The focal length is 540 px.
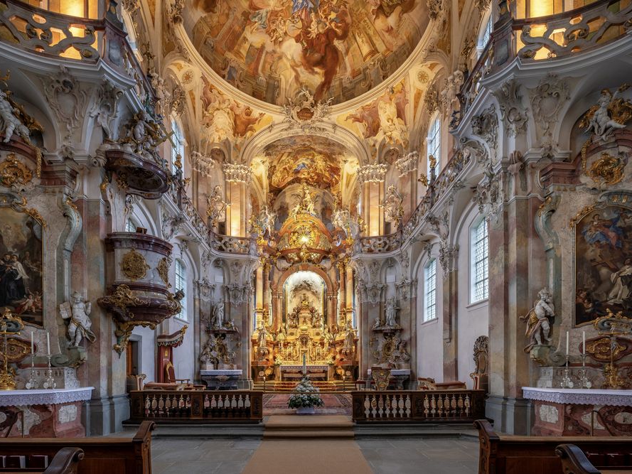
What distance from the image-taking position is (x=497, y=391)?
1233 cm

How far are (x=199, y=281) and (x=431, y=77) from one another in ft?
43.4

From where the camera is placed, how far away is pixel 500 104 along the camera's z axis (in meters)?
12.4

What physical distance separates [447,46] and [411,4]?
311 cm

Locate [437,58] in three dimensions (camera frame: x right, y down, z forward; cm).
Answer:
(446, -654, 1967)

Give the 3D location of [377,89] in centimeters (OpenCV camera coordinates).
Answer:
(279, -674, 2445)

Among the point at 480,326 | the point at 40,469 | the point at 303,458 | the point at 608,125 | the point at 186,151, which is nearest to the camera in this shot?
the point at 40,469

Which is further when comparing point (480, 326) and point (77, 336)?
point (480, 326)

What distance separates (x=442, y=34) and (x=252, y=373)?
21.4 meters

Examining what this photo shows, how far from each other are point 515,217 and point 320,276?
23.6 meters

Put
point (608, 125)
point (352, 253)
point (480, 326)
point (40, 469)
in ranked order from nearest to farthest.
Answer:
point (40, 469) < point (608, 125) < point (480, 326) < point (352, 253)

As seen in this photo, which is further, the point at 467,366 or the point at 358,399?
the point at 467,366

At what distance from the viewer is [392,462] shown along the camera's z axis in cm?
923

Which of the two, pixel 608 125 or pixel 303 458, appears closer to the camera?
pixel 303 458

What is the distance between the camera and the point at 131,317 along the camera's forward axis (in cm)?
1261

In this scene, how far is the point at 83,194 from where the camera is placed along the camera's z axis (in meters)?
12.2

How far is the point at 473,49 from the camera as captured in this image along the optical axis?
1718 centimetres

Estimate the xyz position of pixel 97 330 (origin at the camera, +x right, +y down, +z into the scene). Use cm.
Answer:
(-492, 210, 1210)

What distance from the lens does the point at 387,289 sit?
1041 inches

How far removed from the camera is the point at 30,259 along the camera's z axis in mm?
11559

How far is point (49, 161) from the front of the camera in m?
11.9

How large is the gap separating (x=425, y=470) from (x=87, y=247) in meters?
8.56

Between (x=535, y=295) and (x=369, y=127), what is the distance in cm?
1645
